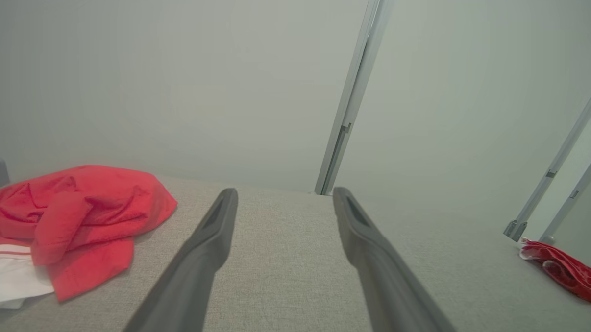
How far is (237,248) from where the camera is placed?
0.977ft

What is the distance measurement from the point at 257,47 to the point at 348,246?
0.673 meters

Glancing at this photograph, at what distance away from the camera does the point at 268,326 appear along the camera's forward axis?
0.216 m

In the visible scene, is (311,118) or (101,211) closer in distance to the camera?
(101,211)

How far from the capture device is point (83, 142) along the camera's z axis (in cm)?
61.8

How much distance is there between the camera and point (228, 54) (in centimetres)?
63.5

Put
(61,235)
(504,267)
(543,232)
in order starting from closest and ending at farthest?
1. (61,235)
2. (504,267)
3. (543,232)

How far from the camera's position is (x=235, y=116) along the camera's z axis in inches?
27.23

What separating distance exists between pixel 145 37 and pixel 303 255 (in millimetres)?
627

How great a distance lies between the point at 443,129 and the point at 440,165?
0.448 ft

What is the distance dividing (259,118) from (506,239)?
0.687m

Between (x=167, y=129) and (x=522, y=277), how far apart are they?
2.769 feet

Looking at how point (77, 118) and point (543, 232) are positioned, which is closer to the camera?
point (77, 118)

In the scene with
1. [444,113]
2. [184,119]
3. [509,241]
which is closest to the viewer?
[509,241]

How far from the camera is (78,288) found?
0.196m

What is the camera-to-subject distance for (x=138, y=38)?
0.572m

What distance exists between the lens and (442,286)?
33.3 centimetres

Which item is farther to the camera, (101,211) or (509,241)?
(509,241)

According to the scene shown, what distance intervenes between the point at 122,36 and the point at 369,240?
0.736 m

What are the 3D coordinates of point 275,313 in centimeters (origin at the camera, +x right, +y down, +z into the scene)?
(-2.0, 14.7, 23.0)

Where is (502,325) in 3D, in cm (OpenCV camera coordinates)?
(26.3, 20.3, 28.7)

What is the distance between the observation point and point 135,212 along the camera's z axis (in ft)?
0.854

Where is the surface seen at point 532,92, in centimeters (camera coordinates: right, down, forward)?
(86.2, -26.8, 86.8)
